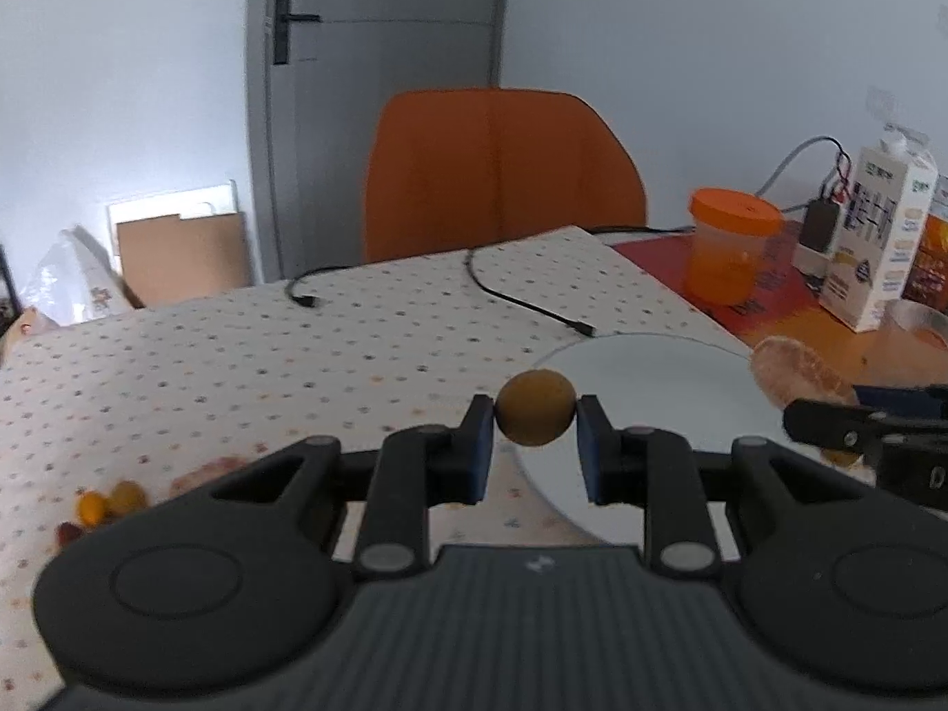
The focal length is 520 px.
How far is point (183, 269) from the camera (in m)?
1.341
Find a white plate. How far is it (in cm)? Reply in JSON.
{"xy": [647, 376], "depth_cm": 36.9}
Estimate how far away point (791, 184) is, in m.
0.887
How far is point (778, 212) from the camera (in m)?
0.504
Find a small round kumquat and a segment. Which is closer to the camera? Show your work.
Small round kumquat: at (536, 407), depth: about 14.2 cm
Segment: at (799, 370), depth: about 20.3 cm
Depths: 14.2 < 20.3
Answer: small round kumquat
